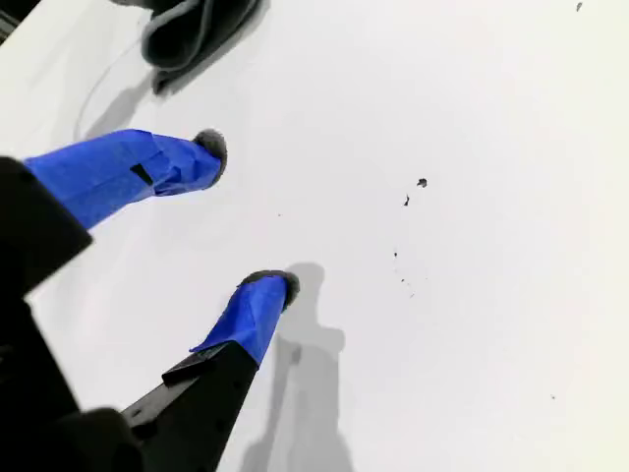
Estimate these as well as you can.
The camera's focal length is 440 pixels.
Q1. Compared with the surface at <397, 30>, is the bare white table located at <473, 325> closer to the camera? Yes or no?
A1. Yes

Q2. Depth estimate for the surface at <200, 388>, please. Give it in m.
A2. 0.088

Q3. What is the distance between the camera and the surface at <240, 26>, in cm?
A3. 25.2

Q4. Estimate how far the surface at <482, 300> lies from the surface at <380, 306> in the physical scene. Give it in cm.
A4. 3.3

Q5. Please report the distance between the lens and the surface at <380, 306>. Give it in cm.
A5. 14.9

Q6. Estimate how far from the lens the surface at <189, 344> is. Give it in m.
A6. 0.195

